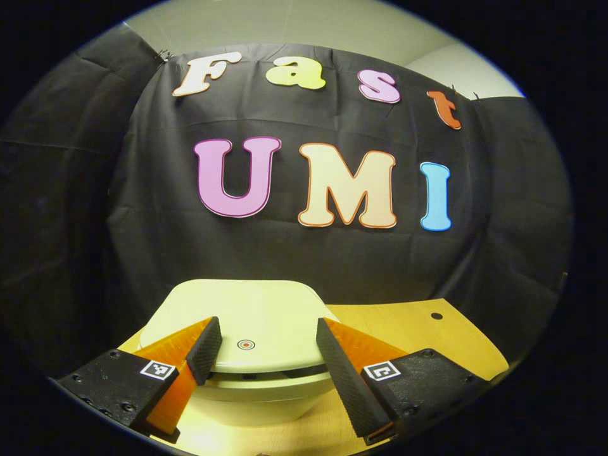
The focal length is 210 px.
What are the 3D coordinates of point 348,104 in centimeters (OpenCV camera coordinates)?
(18.4, -50.3, 59.8)

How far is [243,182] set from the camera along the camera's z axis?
0.613 m

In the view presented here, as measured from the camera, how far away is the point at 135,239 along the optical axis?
57.6 centimetres

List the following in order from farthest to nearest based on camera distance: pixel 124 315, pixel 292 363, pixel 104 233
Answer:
pixel 124 315 → pixel 104 233 → pixel 292 363

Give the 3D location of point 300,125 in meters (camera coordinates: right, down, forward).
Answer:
(0.002, -0.384, 0.589)

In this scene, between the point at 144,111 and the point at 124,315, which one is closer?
the point at 144,111

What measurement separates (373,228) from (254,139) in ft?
1.682

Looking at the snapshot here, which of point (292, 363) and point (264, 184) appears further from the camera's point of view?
point (264, 184)

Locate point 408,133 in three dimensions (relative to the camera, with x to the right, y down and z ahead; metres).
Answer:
(0.415, -0.401, 0.623)

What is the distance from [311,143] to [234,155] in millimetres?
257

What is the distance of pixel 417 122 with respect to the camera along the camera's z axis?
2.010 feet

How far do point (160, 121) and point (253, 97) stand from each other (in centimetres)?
37.1

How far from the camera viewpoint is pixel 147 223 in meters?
0.594

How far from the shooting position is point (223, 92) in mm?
534

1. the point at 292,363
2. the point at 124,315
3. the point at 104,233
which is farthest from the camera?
the point at 124,315

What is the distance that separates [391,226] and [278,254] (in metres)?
0.410

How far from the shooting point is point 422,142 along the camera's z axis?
2.059 ft

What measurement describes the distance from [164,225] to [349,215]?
666mm

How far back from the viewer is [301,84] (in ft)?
1.859

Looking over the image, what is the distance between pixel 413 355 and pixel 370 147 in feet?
2.286

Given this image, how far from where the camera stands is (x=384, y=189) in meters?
0.646

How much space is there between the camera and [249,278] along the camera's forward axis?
68.4 centimetres
